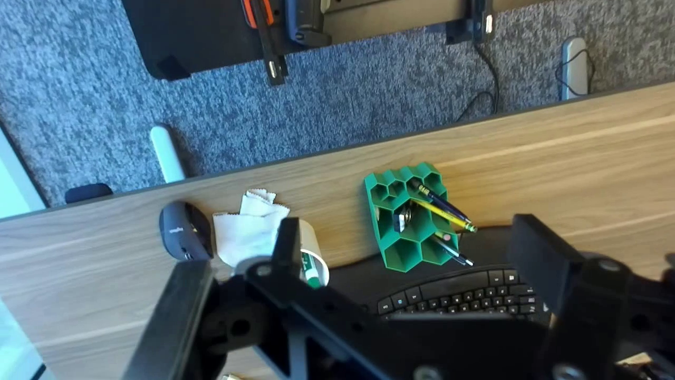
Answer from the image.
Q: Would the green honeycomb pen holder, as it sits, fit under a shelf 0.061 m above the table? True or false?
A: False.
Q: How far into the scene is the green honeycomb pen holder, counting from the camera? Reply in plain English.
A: Roughly 0.55 m.
